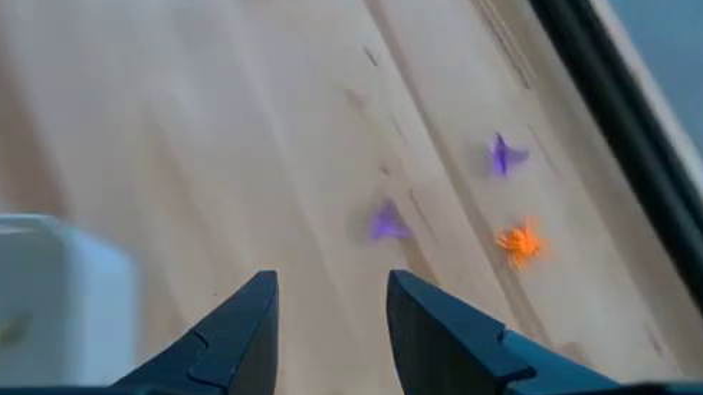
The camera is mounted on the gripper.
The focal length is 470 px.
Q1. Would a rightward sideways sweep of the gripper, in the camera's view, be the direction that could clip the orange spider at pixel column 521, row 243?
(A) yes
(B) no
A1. A

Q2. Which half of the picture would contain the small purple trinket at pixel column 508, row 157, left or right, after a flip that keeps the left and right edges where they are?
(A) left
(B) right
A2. B

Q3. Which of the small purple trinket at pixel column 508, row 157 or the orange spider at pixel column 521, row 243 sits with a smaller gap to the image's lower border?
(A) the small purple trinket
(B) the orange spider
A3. B

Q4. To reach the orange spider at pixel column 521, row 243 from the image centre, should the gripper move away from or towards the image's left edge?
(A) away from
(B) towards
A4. A

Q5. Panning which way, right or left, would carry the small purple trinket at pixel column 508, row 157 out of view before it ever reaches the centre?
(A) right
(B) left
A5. B

